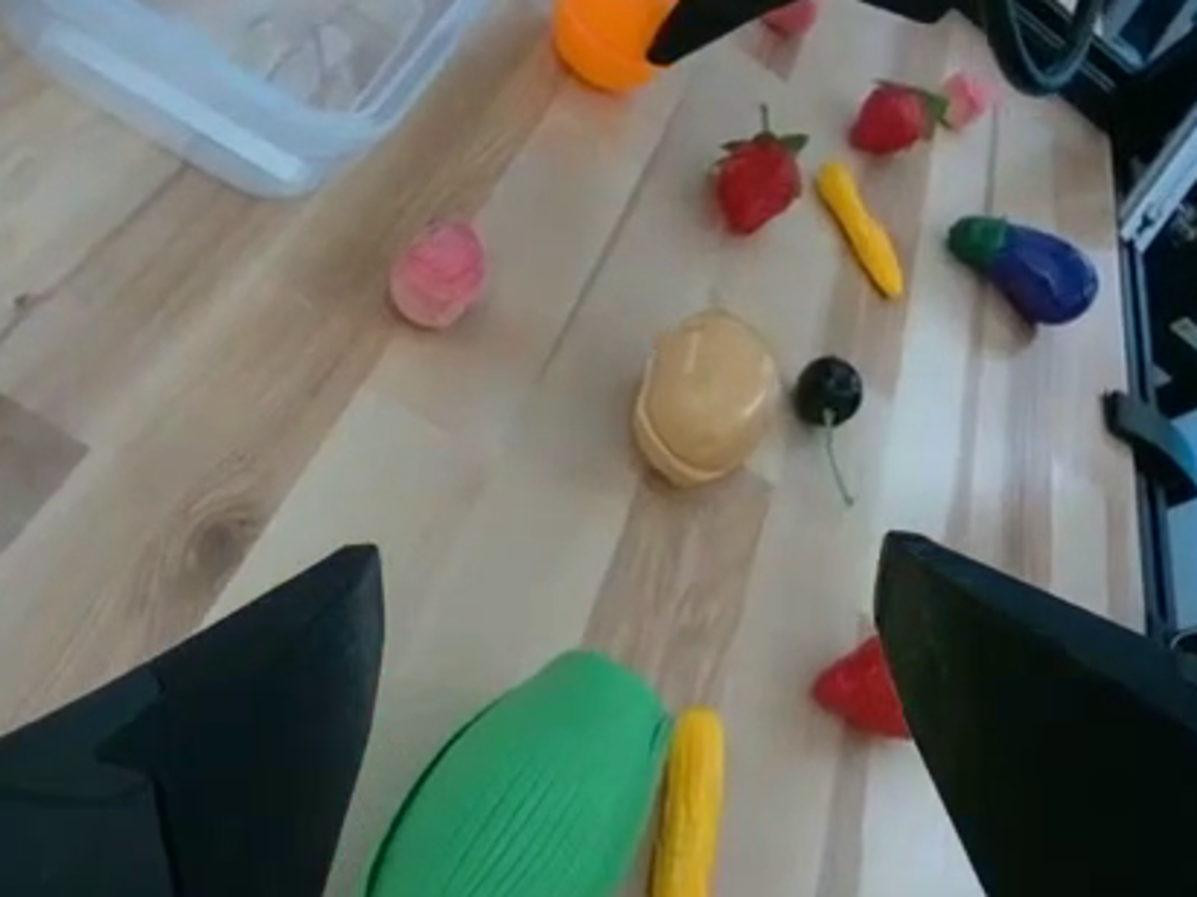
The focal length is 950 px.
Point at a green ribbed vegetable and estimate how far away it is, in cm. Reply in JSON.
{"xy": [514, 834], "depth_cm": 18.6}
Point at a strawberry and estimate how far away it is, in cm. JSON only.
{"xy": [752, 176], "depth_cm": 36.6}
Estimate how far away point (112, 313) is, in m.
0.239
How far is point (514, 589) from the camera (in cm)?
25.7
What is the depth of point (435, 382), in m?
0.277
